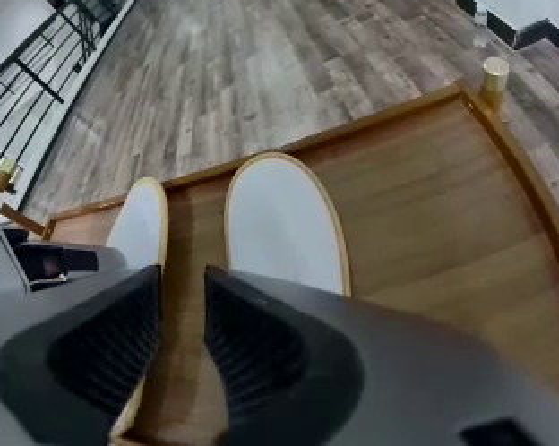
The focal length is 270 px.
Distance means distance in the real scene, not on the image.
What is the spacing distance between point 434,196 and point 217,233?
0.205 meters

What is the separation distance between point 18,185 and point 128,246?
277.5cm

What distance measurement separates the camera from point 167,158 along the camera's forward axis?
4.486 feet

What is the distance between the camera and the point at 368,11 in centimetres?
127.9

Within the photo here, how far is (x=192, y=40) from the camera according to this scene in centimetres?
190.3

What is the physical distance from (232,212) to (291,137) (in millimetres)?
956

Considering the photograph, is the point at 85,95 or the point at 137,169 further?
the point at 85,95

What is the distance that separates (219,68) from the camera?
5.108 ft

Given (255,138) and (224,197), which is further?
(255,138)

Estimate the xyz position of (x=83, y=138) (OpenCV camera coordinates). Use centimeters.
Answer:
(-170.2, -66.9, 187.8)

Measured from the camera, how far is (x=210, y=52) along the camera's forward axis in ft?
5.535

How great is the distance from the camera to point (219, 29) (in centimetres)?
180.3

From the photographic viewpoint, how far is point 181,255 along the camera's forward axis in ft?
0.955

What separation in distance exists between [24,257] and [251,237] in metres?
0.192

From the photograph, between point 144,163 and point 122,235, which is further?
point 144,163

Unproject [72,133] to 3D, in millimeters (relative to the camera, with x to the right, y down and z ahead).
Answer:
(-1996, -789, 2025)

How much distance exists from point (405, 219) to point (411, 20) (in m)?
1.454

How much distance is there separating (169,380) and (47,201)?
2.248m

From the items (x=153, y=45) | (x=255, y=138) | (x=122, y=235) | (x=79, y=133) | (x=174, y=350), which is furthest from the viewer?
(x=153, y=45)

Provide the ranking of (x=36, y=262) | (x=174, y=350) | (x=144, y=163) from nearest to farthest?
(x=36, y=262) → (x=174, y=350) → (x=144, y=163)

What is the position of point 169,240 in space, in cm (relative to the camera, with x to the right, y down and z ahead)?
(-12.4, 2.5, 30.2)

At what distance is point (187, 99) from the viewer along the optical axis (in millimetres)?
1541

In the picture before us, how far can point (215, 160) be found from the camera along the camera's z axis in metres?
1.246
